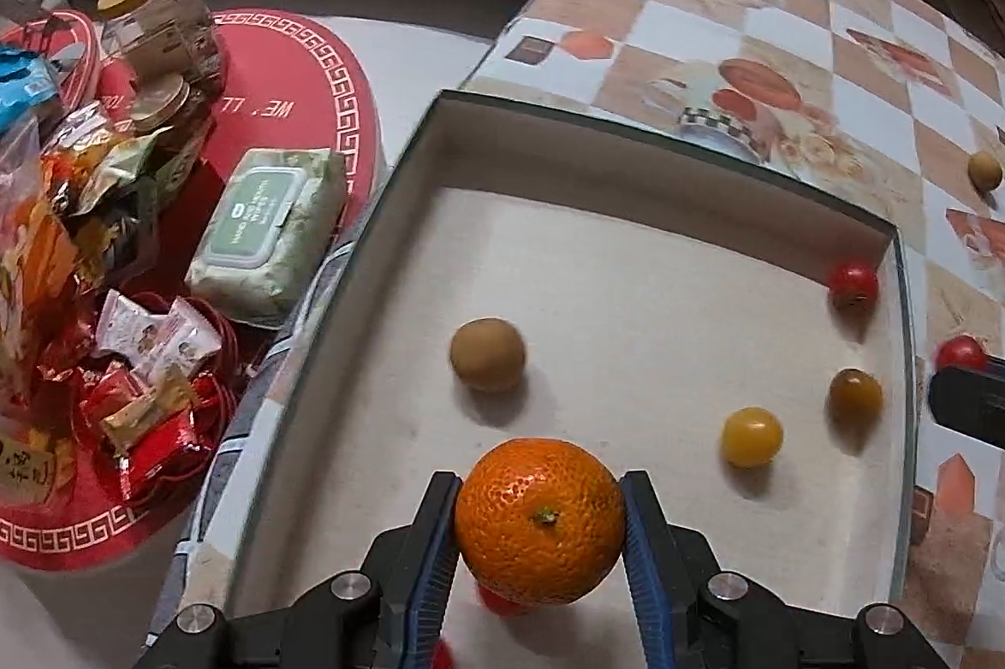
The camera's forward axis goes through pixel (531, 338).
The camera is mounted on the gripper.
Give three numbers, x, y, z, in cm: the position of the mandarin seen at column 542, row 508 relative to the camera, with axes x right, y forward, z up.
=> (0.0, 9.8, -3.0)
